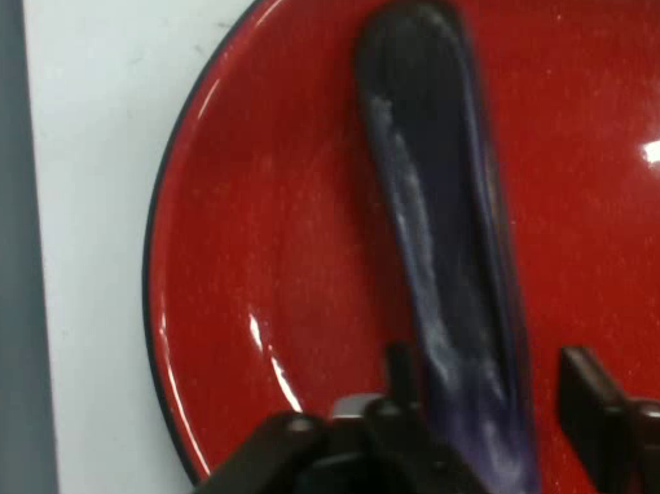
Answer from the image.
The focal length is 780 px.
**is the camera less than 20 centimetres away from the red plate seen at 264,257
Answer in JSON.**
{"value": false}

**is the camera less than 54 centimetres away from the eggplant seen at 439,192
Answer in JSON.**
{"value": true}

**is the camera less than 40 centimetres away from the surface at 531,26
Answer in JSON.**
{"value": true}

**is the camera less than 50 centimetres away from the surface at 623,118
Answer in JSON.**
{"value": true}

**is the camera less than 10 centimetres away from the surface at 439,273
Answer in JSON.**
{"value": false}

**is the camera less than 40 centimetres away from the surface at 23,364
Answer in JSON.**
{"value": true}

